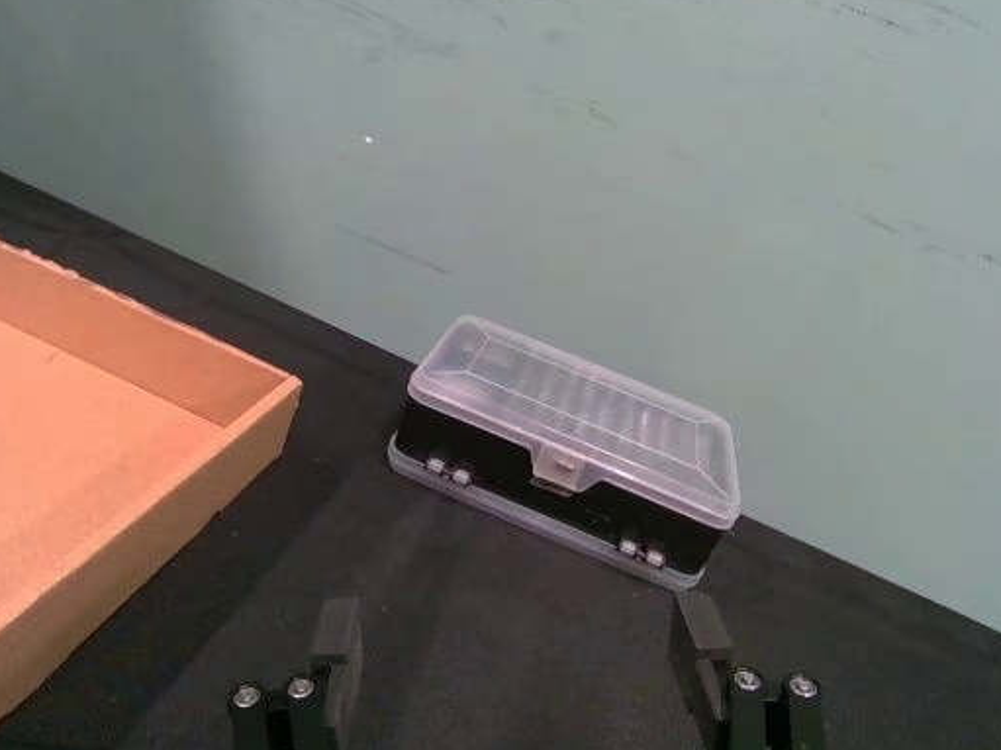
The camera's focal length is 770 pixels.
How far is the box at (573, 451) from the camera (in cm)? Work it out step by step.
Physical span ≈ 15.2 cm
Endpoints: (410, 384), (736, 519)
Span in the image = √((736 − 410)² + (519 − 384)²) = 353 px
Depth = focal length × physical span ÷ span in the image = 770 × 15.2 ÷ 353 = 33.2 cm
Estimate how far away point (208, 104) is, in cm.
74.4
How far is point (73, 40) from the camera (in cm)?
77.1
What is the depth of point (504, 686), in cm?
27.3
